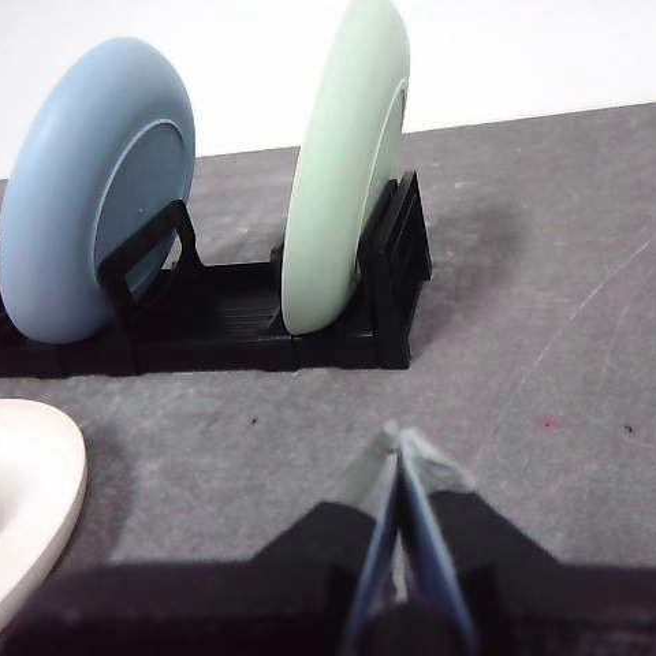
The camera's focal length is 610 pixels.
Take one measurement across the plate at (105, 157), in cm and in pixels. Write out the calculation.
Physical span ≈ 17.9 cm
Edge pixels: (10, 315), (170, 64)
Span in pixels = √((170 - 10)² + (315 - 64)²) = 298 px
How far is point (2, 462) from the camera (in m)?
0.33
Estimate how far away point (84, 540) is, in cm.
29.2
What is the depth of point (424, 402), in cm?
33.3
